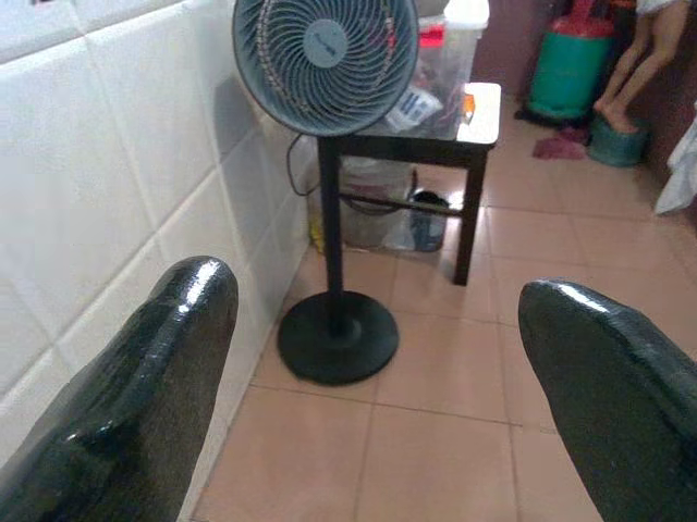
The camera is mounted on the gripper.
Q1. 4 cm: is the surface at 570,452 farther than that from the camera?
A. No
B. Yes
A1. B

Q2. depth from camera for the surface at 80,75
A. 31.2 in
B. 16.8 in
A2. B

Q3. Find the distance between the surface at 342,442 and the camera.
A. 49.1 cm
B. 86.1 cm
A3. B

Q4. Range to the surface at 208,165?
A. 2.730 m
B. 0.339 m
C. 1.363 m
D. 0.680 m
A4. D

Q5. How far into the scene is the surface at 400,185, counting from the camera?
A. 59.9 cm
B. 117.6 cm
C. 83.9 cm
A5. B

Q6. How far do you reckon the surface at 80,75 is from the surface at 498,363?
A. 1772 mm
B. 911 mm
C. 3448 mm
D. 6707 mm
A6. B

